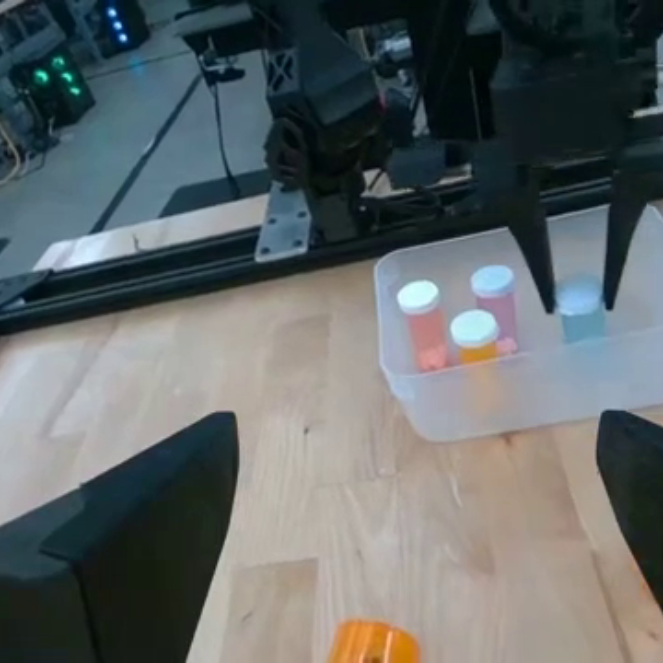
Input: How far is the big white cap located at [492, 282] from where the fingertips are?
A. 26.8 cm
B. 4.6 cm
C. 14.9 cm
D. 8.2 cm
Output: A.
Input: How far forward until the jaws are level with the round white cap located at [476, 325]?
A. 22.4 cm
B. 13.8 cm
C. 36.5 cm
D. 8.5 cm
Output: A.
Input: how much do we shift the wrist sideways to center the fingers on the round white cap located at [476, 325]
A. 5.0 cm right
B. 5.0 cm left
Output: A.
